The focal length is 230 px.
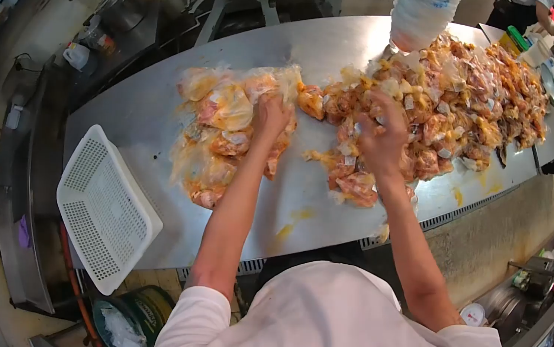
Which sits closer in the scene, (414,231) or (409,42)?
(414,231)

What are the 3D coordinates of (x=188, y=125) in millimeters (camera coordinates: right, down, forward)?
(-259, -142, 620)

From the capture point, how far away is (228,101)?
57.7cm

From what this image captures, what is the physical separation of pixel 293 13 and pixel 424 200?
1627mm

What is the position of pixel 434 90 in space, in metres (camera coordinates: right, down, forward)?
(0.375, -0.206, 0.430)

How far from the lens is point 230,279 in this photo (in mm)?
325

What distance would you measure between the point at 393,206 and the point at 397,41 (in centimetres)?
50.0

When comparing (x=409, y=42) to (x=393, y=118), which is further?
(x=409, y=42)

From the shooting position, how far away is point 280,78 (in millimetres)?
599

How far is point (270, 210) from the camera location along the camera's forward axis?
1.914ft

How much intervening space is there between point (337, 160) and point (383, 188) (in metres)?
0.196

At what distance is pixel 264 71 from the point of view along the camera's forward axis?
599mm

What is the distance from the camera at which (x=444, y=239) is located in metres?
1.209

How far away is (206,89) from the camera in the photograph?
0.593 metres

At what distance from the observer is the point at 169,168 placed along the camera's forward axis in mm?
607

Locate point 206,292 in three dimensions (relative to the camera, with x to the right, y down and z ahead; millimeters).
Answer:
(-91, 148, 250)

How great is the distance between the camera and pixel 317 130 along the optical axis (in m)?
0.577

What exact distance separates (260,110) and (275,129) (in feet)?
0.242

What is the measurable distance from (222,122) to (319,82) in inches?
11.37

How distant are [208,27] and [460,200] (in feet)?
5.944
